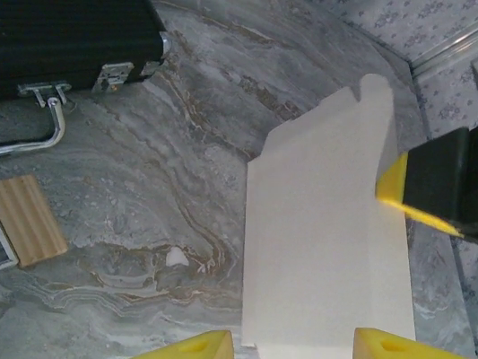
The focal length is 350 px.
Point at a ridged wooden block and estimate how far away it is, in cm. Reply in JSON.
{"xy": [28, 222], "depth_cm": 24.1}
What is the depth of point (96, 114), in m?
0.30
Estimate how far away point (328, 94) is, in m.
0.55
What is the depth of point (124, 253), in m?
0.29
